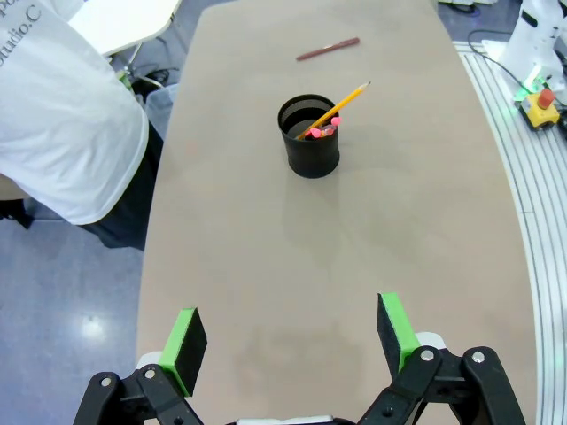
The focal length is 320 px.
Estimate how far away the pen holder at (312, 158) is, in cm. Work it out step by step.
Physical span ≈ 12.5 cm
Edges: (302, 95), (316, 177)
Span in the image = √((316 − 302)² + (177 − 95)²) = 83 px
Depth = focal length × physical span ÷ span in the image = 320 × 12.5 ÷ 83 = 48.2 cm
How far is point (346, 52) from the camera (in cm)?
58.5
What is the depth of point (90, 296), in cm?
155.1
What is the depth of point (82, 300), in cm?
155.1
